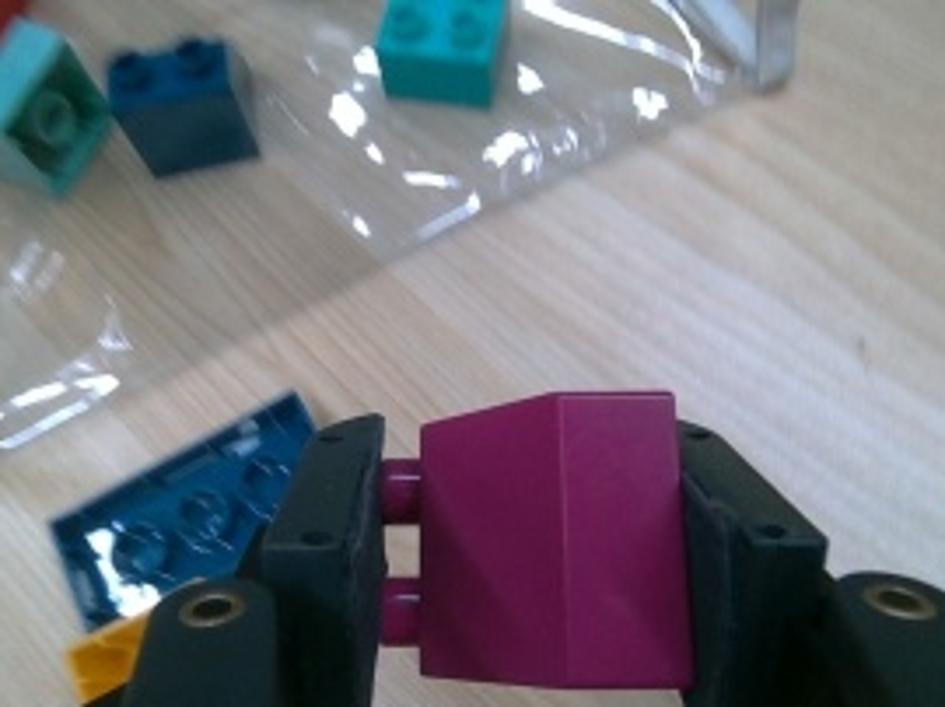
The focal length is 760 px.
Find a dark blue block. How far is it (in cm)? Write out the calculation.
Pixel: (180, 92)
Edge pixels: (171, 51), (195, 167)
Size in pixels = sqrt((195 - 171)^2 + (167 - 51)^2) = 118 px
Actual size: about 3.0 cm
Depth = focal length * actual size / size in pixels = 760 * 3.0 / 118 = 19.3 cm
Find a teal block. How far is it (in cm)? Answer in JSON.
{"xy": [29, 120], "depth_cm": 19.4}
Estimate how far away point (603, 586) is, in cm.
8.3
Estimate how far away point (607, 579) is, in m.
0.083
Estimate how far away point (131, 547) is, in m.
0.172
